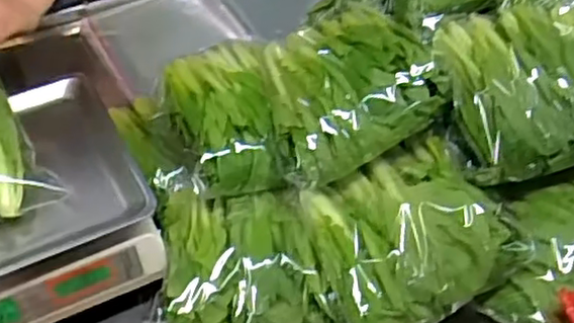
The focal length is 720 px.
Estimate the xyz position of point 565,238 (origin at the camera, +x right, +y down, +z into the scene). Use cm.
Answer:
(27.1, 7.5, 69.5)

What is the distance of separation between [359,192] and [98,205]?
0.846 feet

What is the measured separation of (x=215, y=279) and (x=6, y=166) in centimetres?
23.0

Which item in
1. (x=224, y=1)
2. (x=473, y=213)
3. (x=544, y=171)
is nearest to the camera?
(x=473, y=213)

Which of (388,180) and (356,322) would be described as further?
(388,180)

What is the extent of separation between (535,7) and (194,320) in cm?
50.1

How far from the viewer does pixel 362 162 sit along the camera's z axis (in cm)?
71.3

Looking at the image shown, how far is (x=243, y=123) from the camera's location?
2.437 feet

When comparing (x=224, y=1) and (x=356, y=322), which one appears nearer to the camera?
(x=356, y=322)

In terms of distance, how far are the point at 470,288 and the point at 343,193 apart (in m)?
0.156

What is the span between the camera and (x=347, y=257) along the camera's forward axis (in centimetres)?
66.8

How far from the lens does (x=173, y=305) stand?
0.665 meters

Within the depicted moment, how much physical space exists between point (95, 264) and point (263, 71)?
27.0 centimetres

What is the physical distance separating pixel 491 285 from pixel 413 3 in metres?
0.308

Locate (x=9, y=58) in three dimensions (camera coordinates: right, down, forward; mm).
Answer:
(-465, -173, 1206)

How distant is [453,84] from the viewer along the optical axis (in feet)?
2.349

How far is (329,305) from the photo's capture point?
0.671 m

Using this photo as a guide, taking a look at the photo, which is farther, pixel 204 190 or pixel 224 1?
pixel 224 1

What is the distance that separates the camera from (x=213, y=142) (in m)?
0.720

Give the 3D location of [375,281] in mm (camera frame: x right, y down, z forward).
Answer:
(82, 111, 661)

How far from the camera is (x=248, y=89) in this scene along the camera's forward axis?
77.8 centimetres

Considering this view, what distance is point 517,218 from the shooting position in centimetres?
69.7

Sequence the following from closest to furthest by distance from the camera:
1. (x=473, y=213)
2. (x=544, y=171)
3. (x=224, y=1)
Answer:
1. (x=473, y=213)
2. (x=544, y=171)
3. (x=224, y=1)
